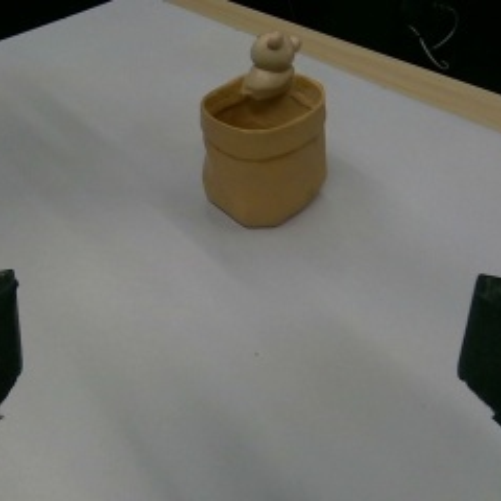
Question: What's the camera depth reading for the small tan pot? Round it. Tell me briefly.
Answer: Maybe 10 in.

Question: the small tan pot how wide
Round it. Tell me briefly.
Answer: roughly 3 in

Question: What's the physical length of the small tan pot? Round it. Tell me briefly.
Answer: I make the small tan pot about 5 in.

